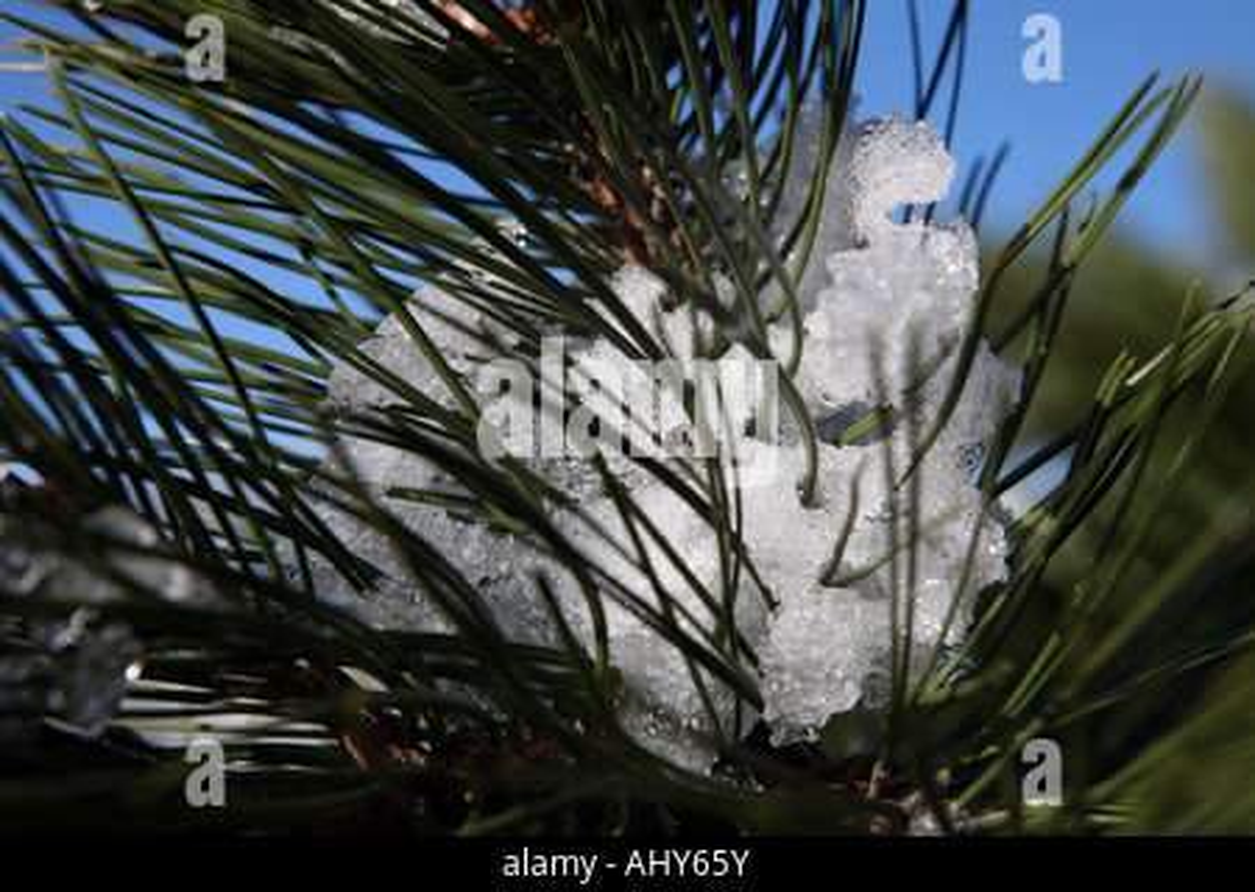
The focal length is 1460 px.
Width of the clump of snow at (785,539) greater than 200 mm?
A: No B: Yes
=> A
how far away is the clump of snow at (785,539) from the camera in this shot
A: 232 mm B: 51 mm C: 84 mm D: 139 mm
=> A
